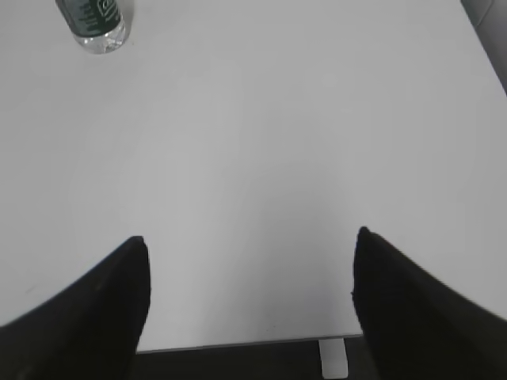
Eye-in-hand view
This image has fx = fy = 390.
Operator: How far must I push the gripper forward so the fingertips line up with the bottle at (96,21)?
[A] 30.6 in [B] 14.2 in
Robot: [B]
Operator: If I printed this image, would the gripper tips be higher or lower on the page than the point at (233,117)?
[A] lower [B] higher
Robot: [A]
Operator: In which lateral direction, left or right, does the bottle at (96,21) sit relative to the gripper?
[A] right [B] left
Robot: [B]
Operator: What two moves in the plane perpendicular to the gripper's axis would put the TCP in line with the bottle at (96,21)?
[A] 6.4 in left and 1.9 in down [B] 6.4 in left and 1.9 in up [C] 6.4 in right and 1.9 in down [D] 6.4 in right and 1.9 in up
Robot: [B]
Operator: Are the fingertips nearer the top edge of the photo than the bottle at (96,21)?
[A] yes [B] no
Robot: [B]
